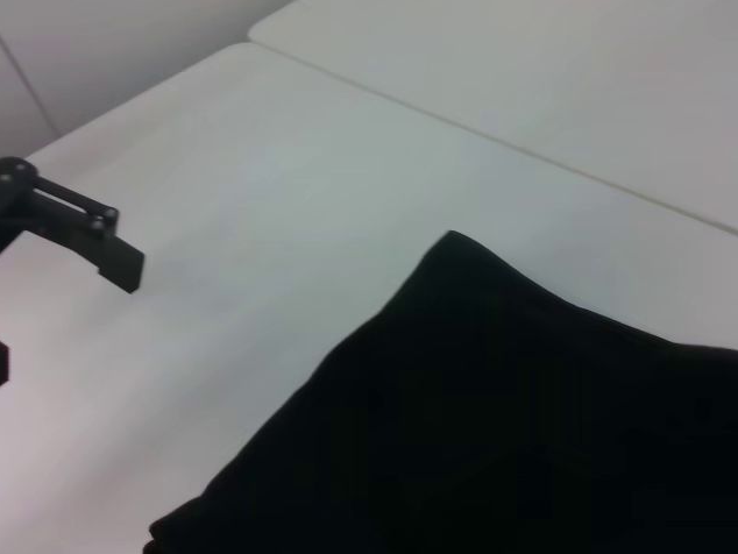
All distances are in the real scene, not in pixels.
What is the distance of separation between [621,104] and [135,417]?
1.269 feet

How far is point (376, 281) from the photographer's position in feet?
1.435

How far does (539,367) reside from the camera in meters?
0.324

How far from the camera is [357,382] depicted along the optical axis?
1.102ft

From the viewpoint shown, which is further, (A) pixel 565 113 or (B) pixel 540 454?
(A) pixel 565 113

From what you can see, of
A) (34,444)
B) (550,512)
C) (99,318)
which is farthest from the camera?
(99,318)

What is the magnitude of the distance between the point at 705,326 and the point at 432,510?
0.174 m

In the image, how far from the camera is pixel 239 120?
2.086 feet

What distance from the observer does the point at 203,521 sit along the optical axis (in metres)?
0.305

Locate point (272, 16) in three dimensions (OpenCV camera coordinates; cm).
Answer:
(-10.6, -28.8, 78.6)

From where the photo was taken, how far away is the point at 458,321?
13.90 inches

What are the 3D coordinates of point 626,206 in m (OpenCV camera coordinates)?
(0.157, -0.043, 0.430)

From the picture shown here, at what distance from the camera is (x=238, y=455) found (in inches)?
13.12

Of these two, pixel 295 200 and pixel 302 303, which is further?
pixel 295 200

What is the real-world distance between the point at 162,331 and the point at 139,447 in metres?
0.088

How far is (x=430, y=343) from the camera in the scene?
0.346 metres

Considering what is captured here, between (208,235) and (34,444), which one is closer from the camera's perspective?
(34,444)

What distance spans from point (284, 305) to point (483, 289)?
5.33 inches

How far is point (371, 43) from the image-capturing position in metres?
0.678

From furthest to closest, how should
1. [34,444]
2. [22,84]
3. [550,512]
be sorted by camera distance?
1. [22,84]
2. [34,444]
3. [550,512]

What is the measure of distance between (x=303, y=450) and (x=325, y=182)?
26.1 cm

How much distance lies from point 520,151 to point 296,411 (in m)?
0.264

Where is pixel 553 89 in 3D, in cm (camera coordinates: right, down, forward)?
(14.1, -14.4, 54.3)
